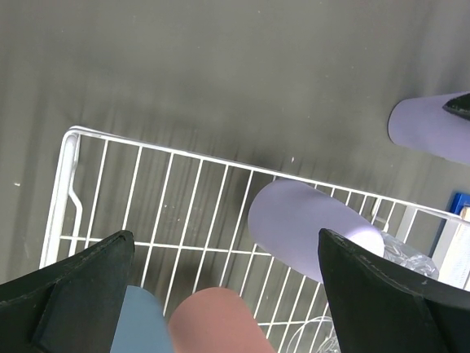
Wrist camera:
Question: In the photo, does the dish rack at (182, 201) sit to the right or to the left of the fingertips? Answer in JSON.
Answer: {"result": "left"}

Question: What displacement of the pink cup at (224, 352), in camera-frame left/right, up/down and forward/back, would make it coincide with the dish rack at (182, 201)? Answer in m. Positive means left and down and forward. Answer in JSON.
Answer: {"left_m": 0.042, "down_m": -0.114, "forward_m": 0.085}

